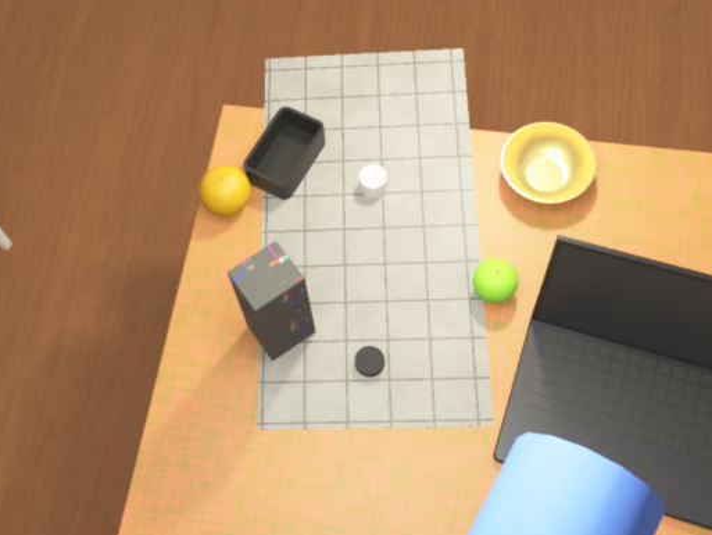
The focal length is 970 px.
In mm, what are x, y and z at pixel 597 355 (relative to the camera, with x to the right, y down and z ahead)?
(323, 117, 1328)

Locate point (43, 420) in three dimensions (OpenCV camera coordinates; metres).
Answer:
(-0.683, 0.334, 2.081)

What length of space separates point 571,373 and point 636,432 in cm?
11.0

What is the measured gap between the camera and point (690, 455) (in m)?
1.269

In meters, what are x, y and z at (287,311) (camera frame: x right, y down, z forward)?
(-0.088, 0.057, 1.243)

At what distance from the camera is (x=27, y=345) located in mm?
2154

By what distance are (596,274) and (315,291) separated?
1.289ft

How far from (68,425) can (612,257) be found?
4.373 ft

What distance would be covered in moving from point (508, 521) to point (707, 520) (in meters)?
0.746

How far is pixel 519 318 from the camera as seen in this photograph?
1.365 meters

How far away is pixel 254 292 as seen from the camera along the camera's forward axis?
118.6 cm

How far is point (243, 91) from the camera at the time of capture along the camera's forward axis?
7.924ft

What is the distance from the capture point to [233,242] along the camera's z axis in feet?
4.689

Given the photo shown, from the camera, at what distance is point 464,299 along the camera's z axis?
4.526 feet

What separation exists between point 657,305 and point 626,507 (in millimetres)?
690

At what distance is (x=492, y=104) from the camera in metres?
2.370

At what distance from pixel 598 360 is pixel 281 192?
50.8cm

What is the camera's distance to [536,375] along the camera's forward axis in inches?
51.87
